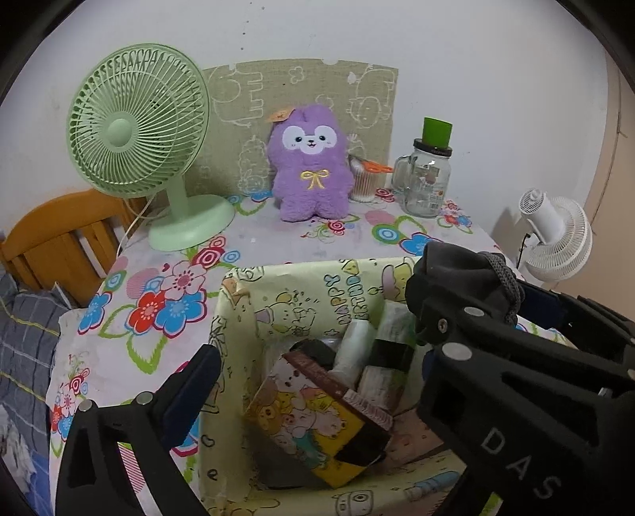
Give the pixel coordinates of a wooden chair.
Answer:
(60,238)

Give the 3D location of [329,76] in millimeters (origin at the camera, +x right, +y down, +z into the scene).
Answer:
(17, -379, 346)

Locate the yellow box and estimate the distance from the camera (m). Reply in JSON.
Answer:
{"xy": [294, 286], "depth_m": 0.174}

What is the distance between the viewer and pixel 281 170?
37.1 centimetres

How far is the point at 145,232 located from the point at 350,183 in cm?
40.4

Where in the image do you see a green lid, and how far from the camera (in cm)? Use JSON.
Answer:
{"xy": [437, 133], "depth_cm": 32.4}

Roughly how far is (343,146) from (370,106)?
132mm

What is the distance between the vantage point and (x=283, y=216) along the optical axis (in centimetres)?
39.6

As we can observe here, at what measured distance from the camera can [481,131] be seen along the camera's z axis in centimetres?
43.3

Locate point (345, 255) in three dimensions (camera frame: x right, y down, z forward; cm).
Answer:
(3.5, -3.0, 33.7)

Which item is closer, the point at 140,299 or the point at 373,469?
the point at 373,469

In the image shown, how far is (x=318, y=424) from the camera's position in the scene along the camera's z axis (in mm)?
111

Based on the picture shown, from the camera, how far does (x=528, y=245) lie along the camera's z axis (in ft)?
1.67

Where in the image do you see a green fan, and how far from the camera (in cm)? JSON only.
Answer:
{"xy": [139, 131], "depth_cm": 18.1}

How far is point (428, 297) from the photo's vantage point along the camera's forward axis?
9.1cm

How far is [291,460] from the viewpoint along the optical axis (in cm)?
13.5

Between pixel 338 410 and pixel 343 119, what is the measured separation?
0.49 meters

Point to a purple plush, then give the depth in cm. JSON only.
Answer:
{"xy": [310, 163], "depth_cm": 35.5}

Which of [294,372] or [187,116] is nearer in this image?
[294,372]

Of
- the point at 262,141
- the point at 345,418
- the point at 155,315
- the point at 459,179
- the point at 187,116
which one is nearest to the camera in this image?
the point at 345,418

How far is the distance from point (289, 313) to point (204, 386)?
4.25 inches

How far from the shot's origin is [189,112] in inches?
8.05
